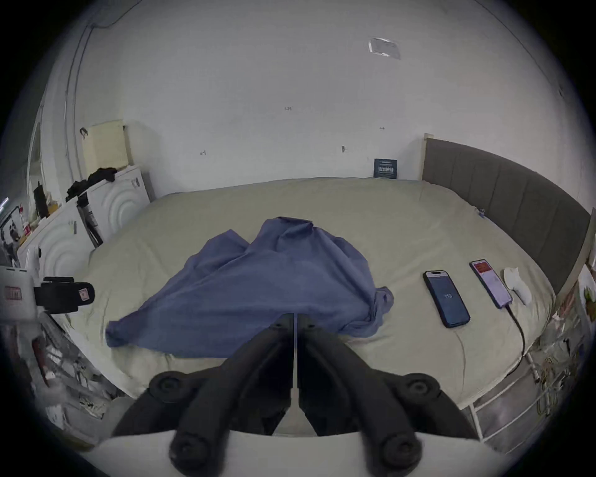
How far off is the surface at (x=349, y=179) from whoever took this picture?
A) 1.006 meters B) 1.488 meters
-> A
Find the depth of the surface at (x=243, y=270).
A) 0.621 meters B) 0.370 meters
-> B
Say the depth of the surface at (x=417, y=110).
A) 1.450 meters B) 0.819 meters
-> B
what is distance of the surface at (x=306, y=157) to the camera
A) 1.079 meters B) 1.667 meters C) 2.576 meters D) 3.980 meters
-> A
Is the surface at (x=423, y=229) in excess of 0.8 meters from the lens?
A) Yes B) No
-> B
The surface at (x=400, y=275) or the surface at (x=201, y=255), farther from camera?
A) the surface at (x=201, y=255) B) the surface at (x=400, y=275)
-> A
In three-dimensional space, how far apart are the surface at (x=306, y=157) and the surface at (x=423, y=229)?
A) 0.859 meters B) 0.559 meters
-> A
